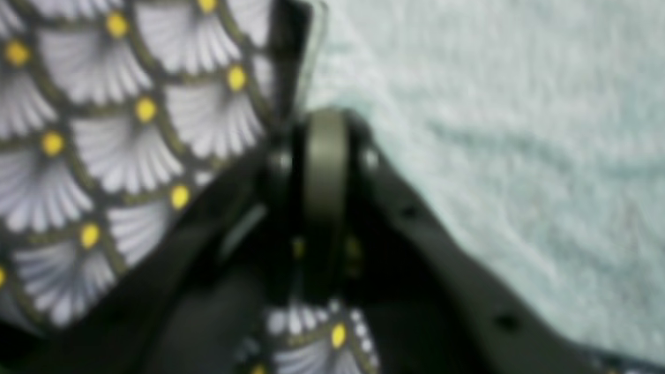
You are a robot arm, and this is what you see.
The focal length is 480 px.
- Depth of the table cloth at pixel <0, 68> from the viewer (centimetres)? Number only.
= 12.9
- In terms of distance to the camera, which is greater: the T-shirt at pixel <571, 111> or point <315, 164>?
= T-shirt at pixel <571, 111>
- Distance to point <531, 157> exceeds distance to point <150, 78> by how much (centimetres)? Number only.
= 2.5
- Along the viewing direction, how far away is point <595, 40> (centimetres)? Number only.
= 17.3
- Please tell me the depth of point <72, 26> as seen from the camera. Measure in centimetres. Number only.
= 13.4
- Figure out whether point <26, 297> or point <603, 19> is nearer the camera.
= point <26, 297>
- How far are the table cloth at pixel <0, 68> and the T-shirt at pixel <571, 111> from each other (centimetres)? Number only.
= 18.1
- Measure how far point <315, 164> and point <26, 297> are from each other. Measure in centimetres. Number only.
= 9.1
